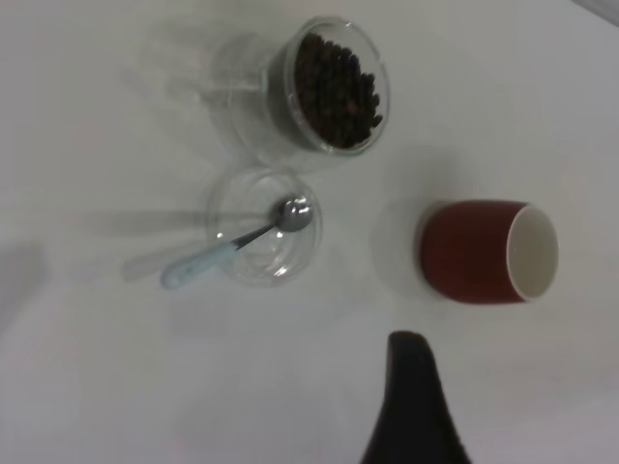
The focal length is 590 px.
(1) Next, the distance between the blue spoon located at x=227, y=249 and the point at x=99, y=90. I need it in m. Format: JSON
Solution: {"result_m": 0.127}
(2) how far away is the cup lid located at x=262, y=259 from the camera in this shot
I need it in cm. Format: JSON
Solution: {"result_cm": 41.9}
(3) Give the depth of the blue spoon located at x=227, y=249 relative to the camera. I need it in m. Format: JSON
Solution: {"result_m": 0.402}
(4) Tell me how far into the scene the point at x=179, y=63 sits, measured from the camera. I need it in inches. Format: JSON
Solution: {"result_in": 15.1}
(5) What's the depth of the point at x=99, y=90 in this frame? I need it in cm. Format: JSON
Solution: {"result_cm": 35.2}
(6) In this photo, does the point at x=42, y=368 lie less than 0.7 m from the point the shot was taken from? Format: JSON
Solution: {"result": true}
